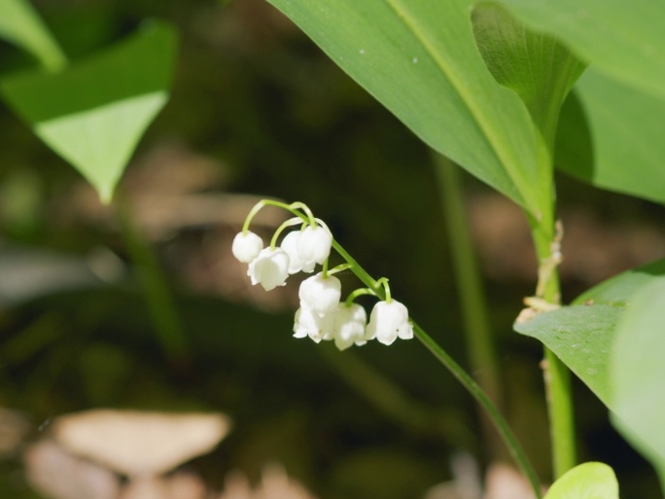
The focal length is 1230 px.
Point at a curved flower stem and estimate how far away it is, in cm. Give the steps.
Position in the image: (457, 375)
Opposite edges: (335, 240), (542, 495)
Size in pixels = √((542 − 335)² + (495 − 240)²) = 328 px
Physical size ≈ 5.9 cm
Distance from the camera = focal length × physical size / size in pixels = 1230 × 5.9 / 328 = 22.1 cm
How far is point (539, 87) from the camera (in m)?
0.214
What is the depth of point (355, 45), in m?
0.221
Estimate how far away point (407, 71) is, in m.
0.224
